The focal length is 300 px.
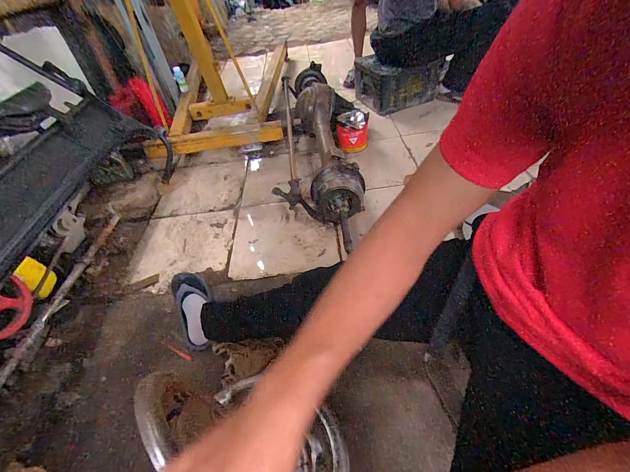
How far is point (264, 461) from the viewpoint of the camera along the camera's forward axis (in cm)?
22.4

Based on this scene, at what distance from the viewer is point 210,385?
795 millimetres

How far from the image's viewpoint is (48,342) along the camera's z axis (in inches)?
33.42

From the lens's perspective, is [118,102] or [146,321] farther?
[118,102]

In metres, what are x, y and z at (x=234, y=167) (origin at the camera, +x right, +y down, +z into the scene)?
(-0.418, -0.358, 1.554)

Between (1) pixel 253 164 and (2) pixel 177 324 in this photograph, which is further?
(1) pixel 253 164

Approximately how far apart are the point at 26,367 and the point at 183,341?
15.43 inches

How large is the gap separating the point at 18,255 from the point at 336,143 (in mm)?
1243

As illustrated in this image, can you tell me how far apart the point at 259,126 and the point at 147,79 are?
847 millimetres

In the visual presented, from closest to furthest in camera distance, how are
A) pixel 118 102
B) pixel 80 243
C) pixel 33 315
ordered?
pixel 33 315 < pixel 80 243 < pixel 118 102

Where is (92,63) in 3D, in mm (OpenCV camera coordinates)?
(-1169, -908, 1572)

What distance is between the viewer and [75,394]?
2.697 feet

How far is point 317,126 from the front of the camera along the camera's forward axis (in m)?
1.458

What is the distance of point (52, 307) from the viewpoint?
0.917 meters

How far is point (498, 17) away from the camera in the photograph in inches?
68.13

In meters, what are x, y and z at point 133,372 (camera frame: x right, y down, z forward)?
(-0.514, 0.387, 0.849)

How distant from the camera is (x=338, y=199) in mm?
1051

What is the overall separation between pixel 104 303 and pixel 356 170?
0.957 metres

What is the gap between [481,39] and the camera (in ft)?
5.589

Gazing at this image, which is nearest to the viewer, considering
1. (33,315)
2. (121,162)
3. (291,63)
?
(33,315)

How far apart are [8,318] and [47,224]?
0.336m

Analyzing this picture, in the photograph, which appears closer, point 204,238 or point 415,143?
point 204,238

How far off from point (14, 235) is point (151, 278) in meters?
0.411
